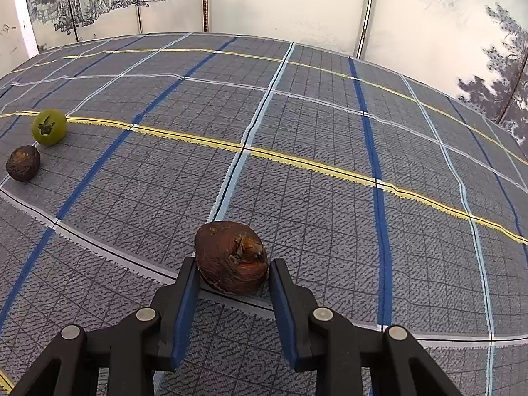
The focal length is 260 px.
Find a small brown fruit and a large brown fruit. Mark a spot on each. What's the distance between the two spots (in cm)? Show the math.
Small brown fruit: at (23, 162), depth ≈ 16.1 cm
Large brown fruit: at (231, 256), depth ≈ 10.9 cm
Difference across the image ≈ 18.6 cm
Depth difference = 16.1 - 10.9 = 5.2 cm
Distance = √(difference across the image² + depth difference²) = √(18.6² + 5.2²) = 19.3 cm
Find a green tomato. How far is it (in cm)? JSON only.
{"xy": [48, 127], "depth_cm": 18.3}
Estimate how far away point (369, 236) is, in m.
0.144
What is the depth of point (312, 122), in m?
0.220
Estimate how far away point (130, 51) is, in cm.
37.6
